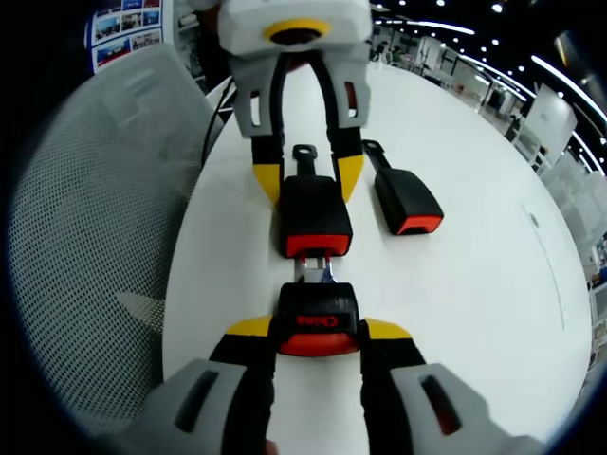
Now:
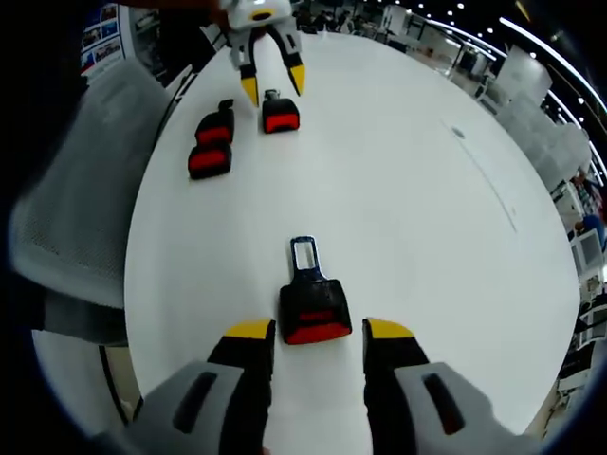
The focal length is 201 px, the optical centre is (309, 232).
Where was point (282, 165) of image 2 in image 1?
[422, 307]
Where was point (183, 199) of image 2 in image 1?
hidden
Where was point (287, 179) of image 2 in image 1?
[430, 333]
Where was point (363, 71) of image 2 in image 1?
[444, 126]
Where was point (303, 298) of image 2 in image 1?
moved
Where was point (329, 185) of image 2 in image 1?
[467, 336]
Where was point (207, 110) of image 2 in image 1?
hidden
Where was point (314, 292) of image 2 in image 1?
moved
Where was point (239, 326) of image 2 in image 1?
on the gripper
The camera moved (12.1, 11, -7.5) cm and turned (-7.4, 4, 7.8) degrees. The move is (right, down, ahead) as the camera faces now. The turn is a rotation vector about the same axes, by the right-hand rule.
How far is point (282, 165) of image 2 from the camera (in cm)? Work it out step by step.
Match in image 1: (422, 307)
Lens distortion: too large to triangulate
Depth by eye ≈ 22.6 cm
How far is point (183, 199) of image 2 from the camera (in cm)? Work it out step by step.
Match in image 1: hidden, so can't triangulate
Depth by eye ≈ 19.7 cm
